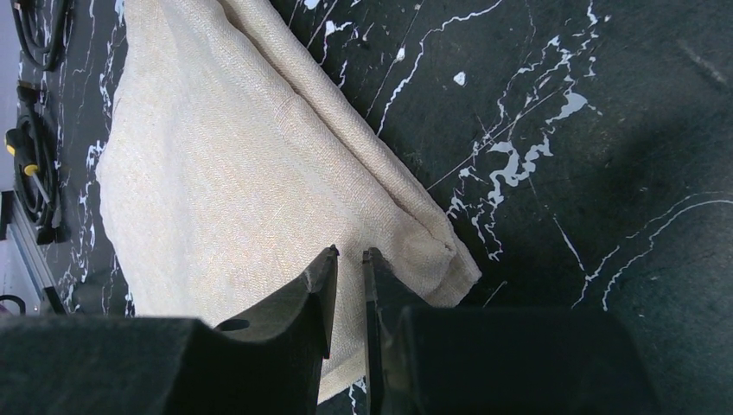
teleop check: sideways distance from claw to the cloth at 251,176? left by 50 millimeters
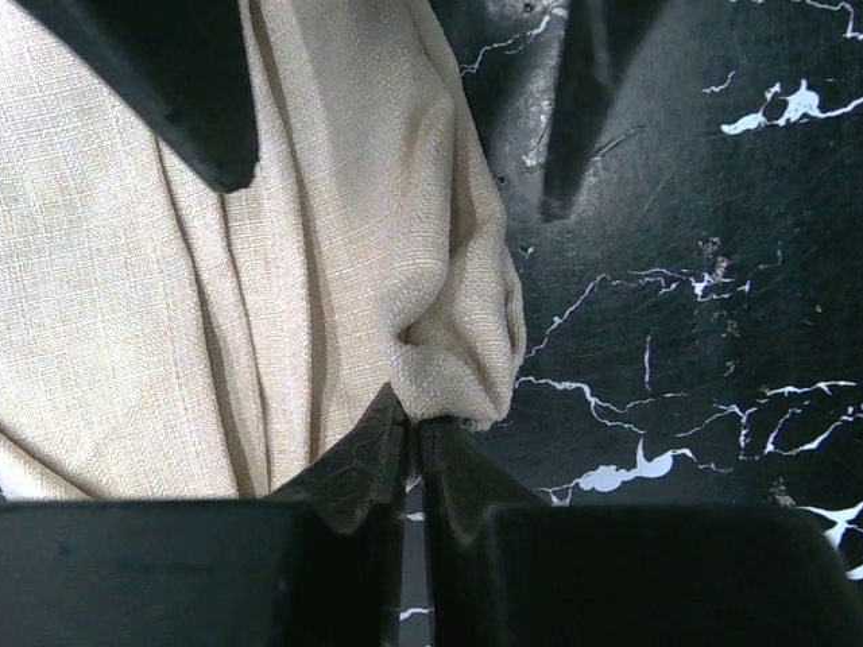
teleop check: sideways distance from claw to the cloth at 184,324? left by 61 millimeters
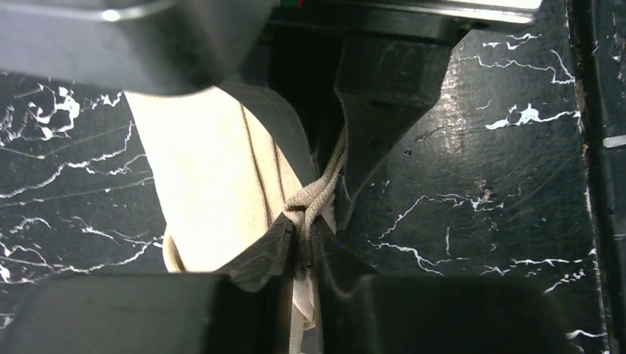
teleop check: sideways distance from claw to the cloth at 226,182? left by 48 millimeters
